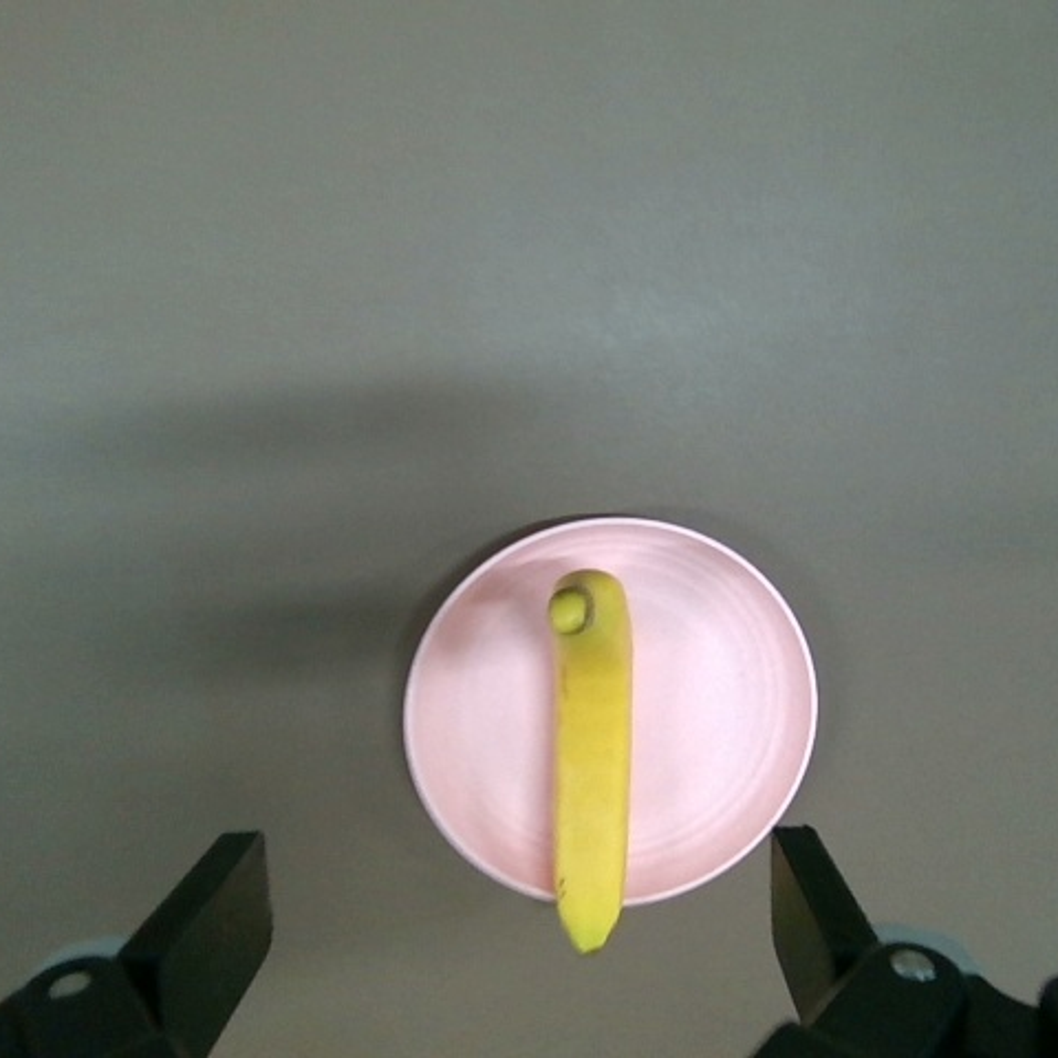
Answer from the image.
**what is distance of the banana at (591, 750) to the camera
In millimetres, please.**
365 mm

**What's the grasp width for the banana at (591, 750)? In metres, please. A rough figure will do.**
0.03 m

